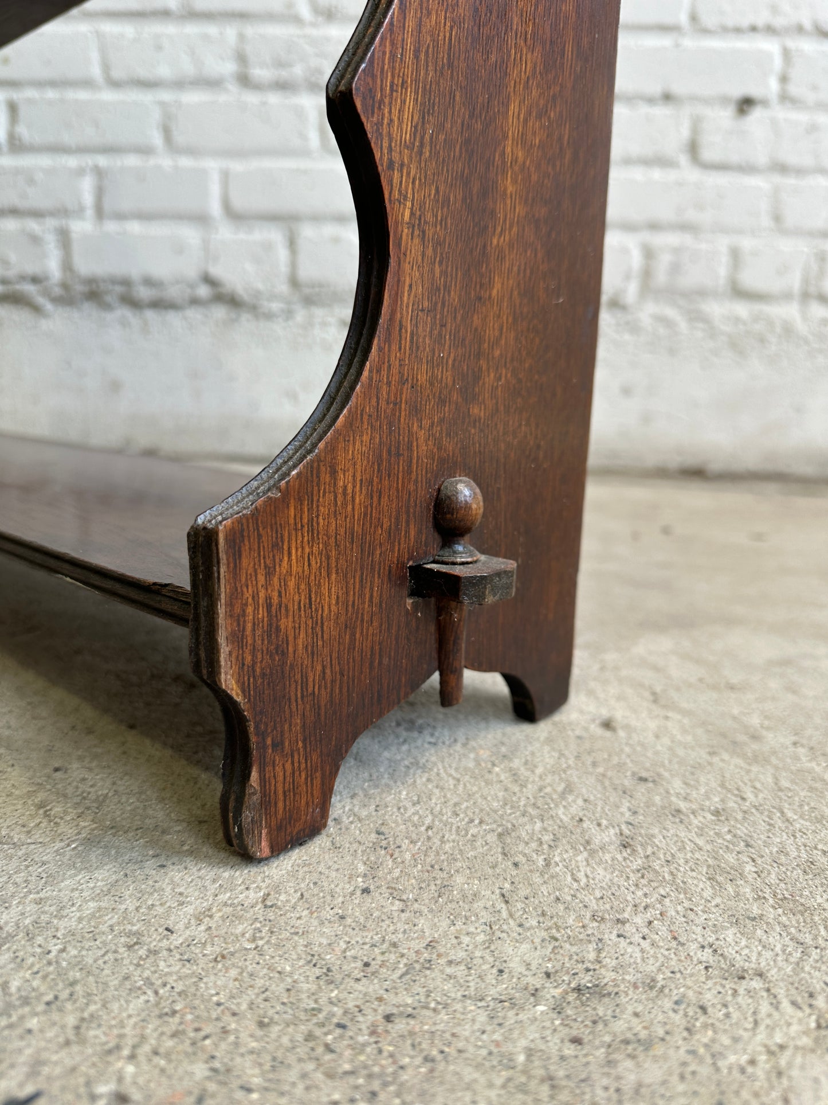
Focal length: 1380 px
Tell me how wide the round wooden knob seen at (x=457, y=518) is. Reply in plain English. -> 16 mm
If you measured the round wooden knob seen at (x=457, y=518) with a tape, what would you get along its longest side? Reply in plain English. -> Roughly 31 mm at its longest.
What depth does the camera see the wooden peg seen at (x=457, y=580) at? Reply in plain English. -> The wooden peg seen at (x=457, y=580) sits about 486 mm away.
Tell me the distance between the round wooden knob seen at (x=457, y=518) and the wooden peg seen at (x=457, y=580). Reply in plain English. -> It comes to 27 mm.
